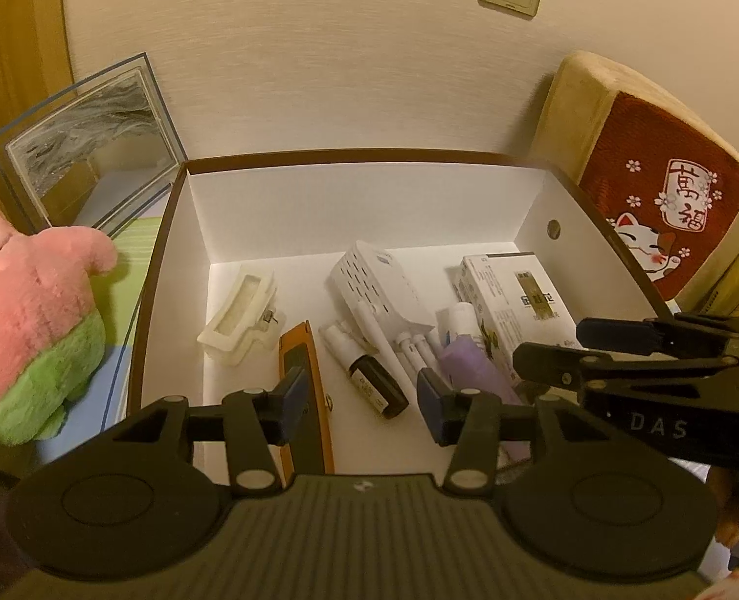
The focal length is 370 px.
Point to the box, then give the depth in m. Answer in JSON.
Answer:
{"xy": [353, 201], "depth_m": 0.306}

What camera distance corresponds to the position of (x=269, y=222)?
0.304 meters

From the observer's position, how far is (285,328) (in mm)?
294

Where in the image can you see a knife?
(307, 392)

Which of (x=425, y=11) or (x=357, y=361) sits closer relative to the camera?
(x=357, y=361)

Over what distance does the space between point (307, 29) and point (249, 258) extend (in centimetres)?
27.4

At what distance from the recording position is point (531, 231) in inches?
14.32

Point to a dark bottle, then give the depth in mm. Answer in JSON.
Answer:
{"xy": [373, 382], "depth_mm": 257}

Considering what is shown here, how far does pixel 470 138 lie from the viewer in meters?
0.474

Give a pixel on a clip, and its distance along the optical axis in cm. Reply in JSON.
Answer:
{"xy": [239, 313], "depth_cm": 27.6}

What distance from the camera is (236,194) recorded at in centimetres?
27.2

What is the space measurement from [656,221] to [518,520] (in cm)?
39.7

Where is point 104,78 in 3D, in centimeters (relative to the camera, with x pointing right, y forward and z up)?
(-28.7, 25.9, 23.7)

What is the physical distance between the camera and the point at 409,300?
0.276 metres

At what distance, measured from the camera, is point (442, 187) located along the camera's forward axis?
312 mm

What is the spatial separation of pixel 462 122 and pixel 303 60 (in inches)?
9.12

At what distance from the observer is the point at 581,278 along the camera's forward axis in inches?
11.75

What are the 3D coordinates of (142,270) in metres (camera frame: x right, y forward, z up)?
(-0.227, 0.312, 0.027)

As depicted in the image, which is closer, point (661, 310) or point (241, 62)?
point (661, 310)

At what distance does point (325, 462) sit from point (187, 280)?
161mm

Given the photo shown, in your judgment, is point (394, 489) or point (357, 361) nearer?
point (394, 489)
